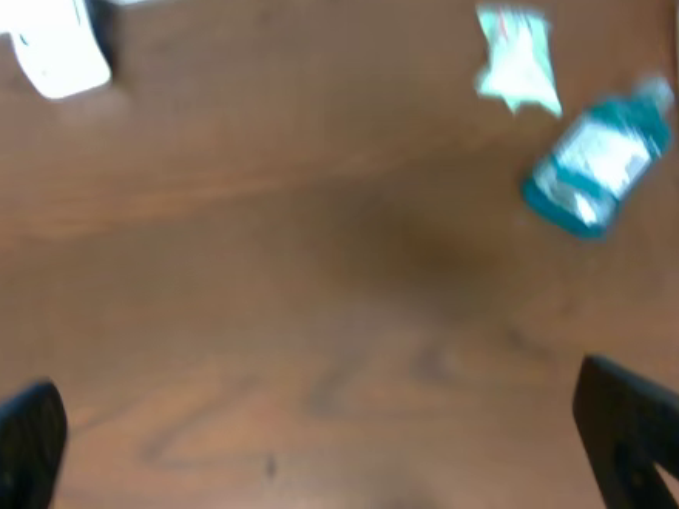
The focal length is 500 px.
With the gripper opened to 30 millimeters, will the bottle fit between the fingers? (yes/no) no
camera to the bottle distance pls 431 millimeters
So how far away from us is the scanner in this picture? 546 millimeters
